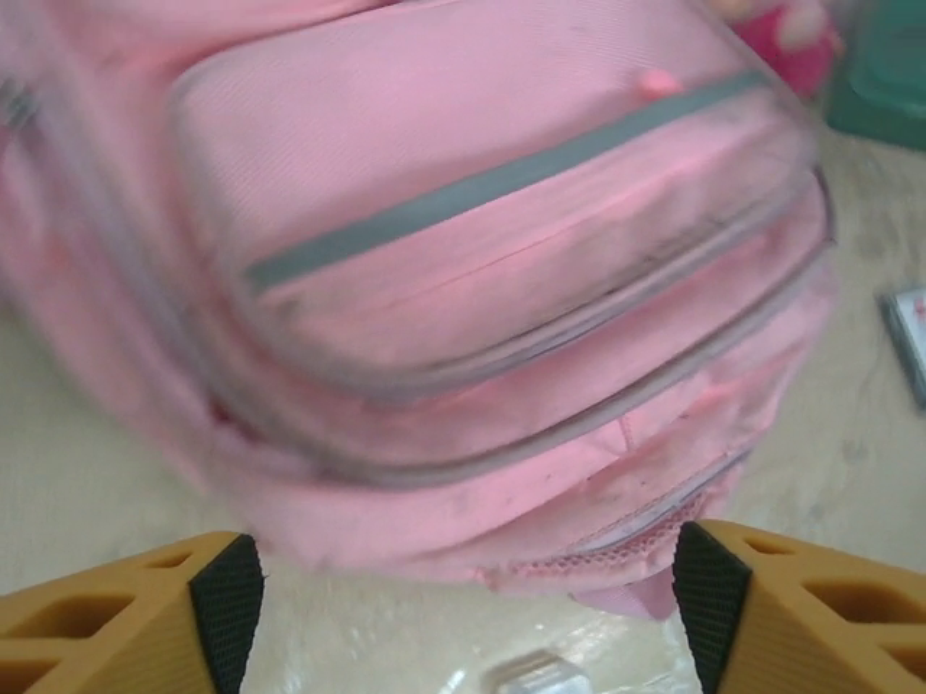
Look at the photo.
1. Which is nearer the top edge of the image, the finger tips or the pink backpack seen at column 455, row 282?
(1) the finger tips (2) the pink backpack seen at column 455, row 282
2
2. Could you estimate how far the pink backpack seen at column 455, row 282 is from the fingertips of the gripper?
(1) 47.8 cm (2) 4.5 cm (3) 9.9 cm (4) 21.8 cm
3
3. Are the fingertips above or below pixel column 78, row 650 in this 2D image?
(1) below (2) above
2
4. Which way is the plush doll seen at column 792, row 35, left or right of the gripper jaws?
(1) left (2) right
2
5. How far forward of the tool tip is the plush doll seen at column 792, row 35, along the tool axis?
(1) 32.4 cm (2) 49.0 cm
1
